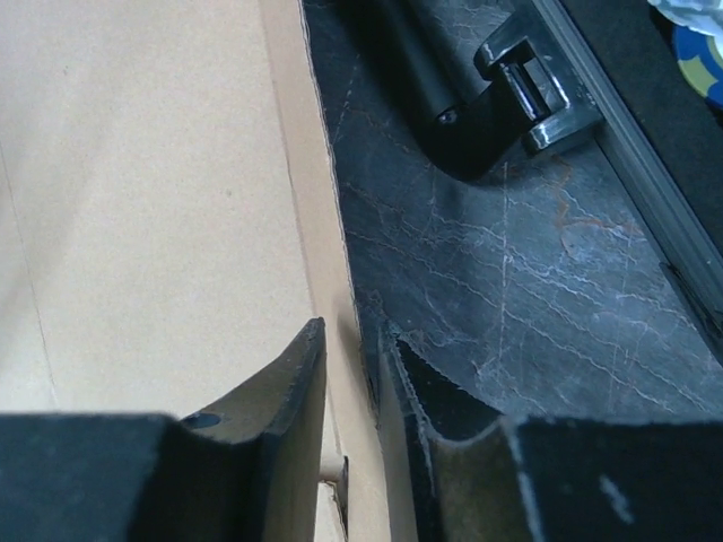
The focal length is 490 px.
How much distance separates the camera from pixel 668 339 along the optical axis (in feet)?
0.53

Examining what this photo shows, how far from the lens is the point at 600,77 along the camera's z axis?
0.11 meters

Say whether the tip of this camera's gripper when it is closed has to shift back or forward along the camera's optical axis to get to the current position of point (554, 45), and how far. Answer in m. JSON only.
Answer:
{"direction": "back", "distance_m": 0.030}

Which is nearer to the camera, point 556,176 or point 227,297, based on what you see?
point 556,176

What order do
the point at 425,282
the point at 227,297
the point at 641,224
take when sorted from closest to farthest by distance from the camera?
the point at 641,224, the point at 425,282, the point at 227,297

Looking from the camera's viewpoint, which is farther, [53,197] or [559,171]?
[53,197]

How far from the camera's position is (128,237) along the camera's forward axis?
0.779ft

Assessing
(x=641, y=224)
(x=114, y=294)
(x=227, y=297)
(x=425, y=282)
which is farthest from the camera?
(x=114, y=294)

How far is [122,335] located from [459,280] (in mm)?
170

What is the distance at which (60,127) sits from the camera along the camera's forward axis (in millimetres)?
247

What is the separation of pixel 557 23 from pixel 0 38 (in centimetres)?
28.7

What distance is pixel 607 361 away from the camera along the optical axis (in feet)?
0.55

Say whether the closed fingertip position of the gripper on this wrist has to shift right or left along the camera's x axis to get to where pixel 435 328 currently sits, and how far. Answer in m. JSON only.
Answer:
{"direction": "right", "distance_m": 0.032}

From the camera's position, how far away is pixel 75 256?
252 millimetres

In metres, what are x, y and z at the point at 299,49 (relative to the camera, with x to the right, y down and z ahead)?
(-0.023, -0.083, 0.182)

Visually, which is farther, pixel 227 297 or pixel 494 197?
pixel 227 297

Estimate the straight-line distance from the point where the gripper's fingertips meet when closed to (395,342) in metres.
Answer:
0.03

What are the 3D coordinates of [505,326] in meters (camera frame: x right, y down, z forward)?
(0.053, 0.021, 0.182)

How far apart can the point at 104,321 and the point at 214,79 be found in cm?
13.3

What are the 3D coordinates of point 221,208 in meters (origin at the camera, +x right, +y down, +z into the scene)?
(-0.063, -0.028, 0.219)

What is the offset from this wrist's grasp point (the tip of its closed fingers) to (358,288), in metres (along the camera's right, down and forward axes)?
(0.002, -0.010, 0.055)

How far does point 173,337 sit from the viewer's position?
0.762ft

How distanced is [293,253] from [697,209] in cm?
14.4

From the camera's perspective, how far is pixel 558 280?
17.4cm

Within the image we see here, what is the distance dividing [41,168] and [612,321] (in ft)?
0.92

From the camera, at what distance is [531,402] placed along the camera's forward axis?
179 millimetres

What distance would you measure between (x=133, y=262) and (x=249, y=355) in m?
0.08
